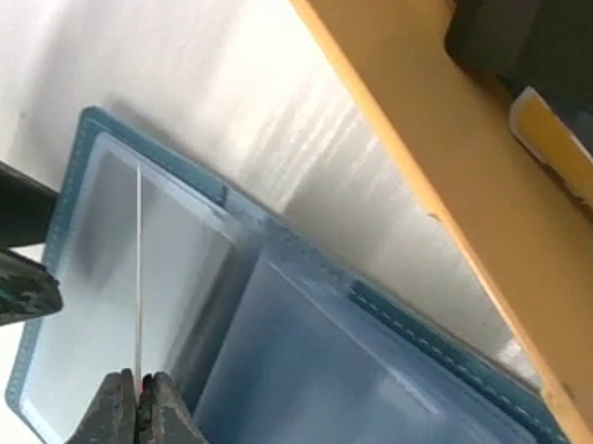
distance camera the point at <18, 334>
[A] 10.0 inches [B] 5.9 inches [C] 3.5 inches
[A]
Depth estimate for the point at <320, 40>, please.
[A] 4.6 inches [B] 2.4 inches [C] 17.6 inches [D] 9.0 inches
[A]
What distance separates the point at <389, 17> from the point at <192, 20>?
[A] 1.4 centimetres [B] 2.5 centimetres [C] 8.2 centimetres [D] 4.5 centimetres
[C]
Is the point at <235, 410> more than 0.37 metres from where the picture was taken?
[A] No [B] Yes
[A]
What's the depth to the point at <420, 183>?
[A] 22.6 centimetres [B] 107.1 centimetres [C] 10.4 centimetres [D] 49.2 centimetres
[C]
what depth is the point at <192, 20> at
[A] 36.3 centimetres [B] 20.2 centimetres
[B]
